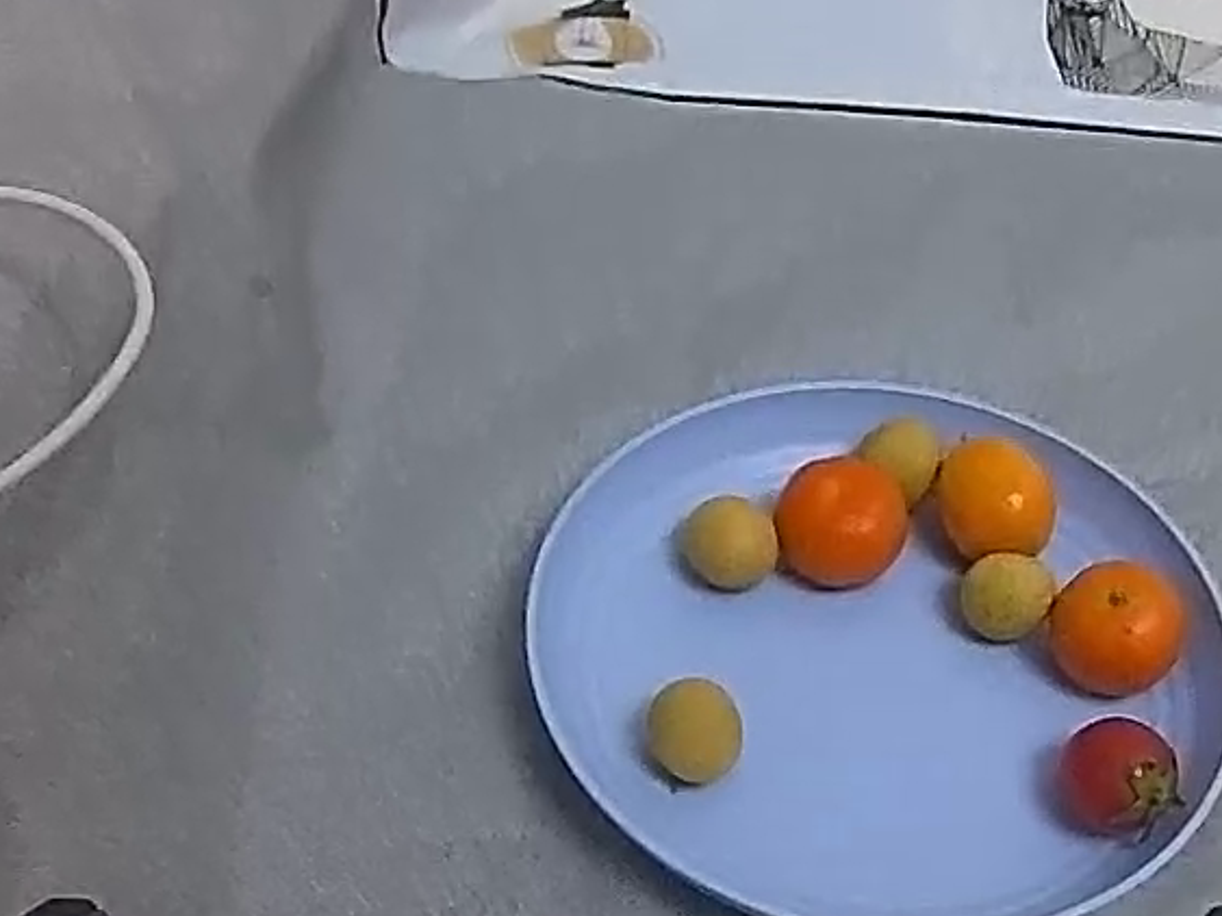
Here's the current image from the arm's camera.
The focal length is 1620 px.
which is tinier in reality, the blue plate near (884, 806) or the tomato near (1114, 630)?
The tomato.
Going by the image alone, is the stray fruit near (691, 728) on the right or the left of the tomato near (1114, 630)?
Left.
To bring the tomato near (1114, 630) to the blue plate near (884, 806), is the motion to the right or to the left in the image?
Left.
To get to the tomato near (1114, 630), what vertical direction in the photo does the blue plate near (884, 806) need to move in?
Up.
